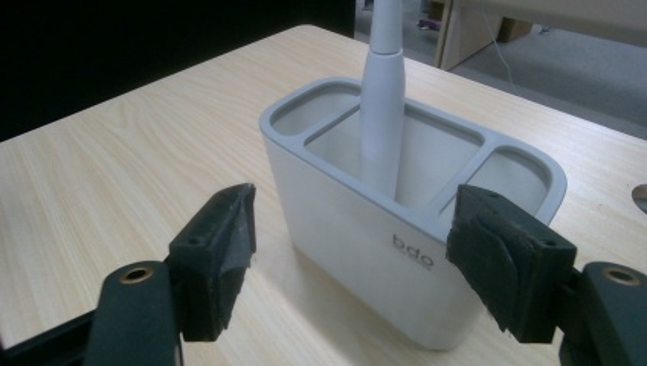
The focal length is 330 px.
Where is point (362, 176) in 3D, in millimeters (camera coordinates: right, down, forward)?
(25, -4, 208)

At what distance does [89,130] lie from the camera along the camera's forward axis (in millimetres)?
392

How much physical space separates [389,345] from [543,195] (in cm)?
12.6

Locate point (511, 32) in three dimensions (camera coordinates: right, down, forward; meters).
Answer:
(1.229, -0.977, 2.141)

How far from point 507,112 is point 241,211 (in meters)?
0.387

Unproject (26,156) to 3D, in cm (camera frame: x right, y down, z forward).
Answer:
(-32.7, -2.9, 36.3)

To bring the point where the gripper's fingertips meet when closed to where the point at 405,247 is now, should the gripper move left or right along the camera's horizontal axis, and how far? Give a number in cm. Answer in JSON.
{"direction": "right", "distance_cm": 2.7}

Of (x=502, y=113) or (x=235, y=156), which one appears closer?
(x=235, y=156)

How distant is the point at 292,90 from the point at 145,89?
20.8 cm

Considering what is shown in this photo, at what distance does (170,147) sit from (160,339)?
1.141ft

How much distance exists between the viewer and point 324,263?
0.233 metres

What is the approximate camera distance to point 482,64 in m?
1.990

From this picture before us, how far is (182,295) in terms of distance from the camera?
0.066 meters

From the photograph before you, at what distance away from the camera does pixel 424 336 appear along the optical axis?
188mm

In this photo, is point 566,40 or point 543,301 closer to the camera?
point 543,301

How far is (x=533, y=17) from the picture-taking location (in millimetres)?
1464

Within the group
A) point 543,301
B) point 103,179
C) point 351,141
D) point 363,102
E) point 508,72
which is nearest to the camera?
point 543,301

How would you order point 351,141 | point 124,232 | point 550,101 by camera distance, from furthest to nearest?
point 550,101 → point 124,232 → point 351,141

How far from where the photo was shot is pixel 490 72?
1.919 metres

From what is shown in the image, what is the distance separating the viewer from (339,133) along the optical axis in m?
0.197

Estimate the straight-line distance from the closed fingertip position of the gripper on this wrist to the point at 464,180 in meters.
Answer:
0.065

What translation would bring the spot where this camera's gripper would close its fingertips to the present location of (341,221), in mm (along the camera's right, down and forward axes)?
(1, 14, 63)

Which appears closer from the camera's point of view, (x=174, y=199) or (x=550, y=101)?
(x=174, y=199)

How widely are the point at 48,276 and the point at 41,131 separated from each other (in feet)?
0.759

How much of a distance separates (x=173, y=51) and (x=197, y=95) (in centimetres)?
23.4

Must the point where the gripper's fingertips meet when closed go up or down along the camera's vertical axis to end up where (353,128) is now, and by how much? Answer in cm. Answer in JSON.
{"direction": "up", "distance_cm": 4.0}

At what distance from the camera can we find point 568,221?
26.6 centimetres
